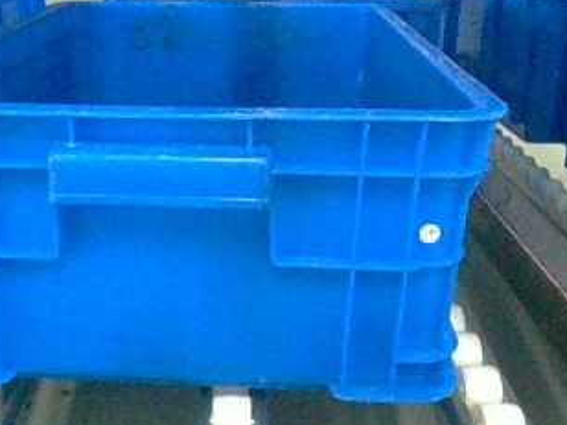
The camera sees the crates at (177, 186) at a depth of 33 centimeters.
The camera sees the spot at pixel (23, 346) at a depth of 39 centimeters.
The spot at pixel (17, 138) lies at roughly 34 centimeters from the camera.
